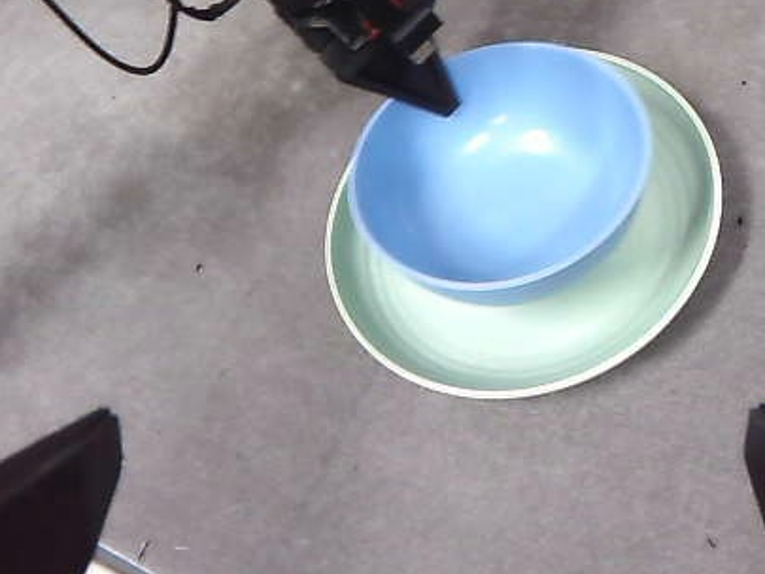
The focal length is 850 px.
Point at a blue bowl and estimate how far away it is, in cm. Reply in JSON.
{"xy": [495, 199], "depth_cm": 44.2}
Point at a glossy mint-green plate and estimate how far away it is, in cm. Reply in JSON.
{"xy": [558, 340], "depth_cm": 40.0}
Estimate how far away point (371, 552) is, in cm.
38.3
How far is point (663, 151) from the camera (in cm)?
43.3
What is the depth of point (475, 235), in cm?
43.4
